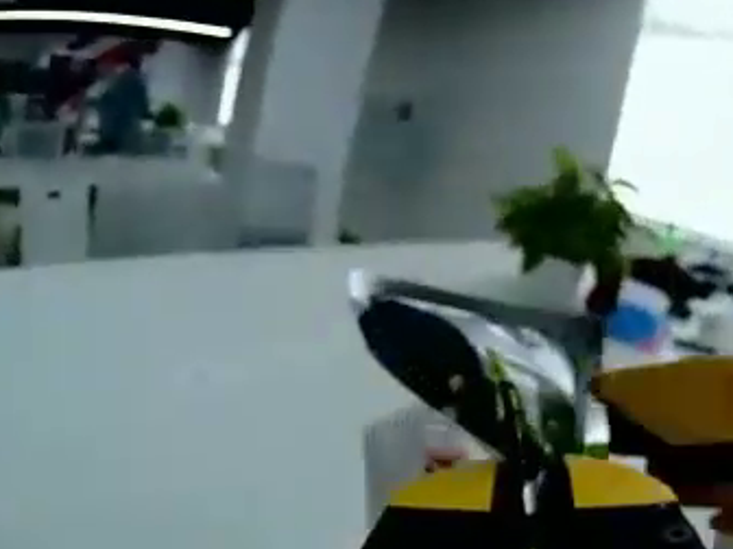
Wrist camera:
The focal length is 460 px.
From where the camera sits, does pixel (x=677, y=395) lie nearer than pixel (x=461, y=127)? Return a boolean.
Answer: True
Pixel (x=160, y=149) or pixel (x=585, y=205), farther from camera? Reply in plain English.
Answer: Of the two, pixel (x=160, y=149) and pixel (x=585, y=205), the farther is pixel (x=160, y=149).
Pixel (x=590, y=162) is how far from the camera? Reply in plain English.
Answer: The scene depth at pixel (x=590, y=162) is 2.21 meters.
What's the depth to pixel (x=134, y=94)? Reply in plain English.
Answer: Pixel (x=134, y=94) lies at roughly 3.25 meters from the camera.
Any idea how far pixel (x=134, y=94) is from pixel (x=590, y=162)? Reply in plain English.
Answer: From pixel (x=134, y=94) to pixel (x=590, y=162) it is 3.43 meters.
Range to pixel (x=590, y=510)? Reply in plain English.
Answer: The camera is separated from pixel (x=590, y=510) by 0.08 meters.
